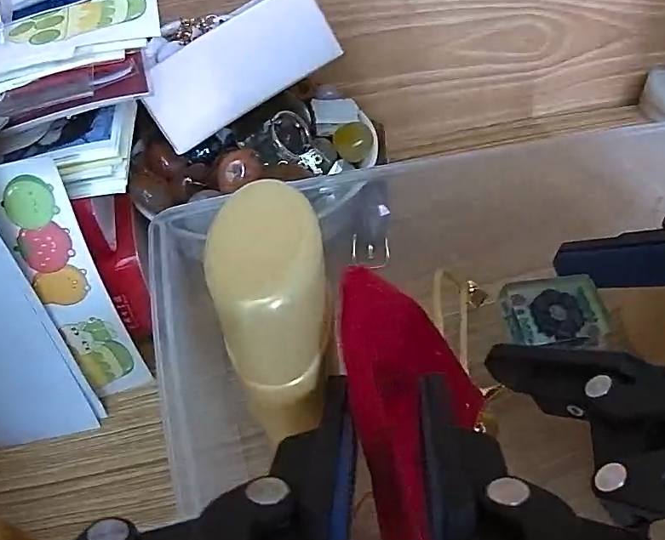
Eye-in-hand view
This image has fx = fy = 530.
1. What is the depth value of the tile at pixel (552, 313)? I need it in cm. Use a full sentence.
The tile at pixel (552, 313) has a depth from the camera of 16.0 centimetres.
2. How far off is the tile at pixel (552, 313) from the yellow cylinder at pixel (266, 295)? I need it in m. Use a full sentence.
The distance separating the yellow cylinder at pixel (266, 295) and the tile at pixel (552, 313) is roughly 0.104 metres.
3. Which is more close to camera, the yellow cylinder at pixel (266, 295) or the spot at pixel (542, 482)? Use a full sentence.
Of the yellow cylinder at pixel (266, 295) and the spot at pixel (542, 482), the camera is closer to the yellow cylinder at pixel (266, 295).
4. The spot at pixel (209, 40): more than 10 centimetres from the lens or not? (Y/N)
Y
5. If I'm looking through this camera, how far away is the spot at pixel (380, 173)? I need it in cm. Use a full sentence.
Relative to the camera, the spot at pixel (380, 173) sits at a depth of 17.1 centimetres.
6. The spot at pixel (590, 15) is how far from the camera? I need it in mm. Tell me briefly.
The depth of the spot at pixel (590, 15) is 282 millimetres.
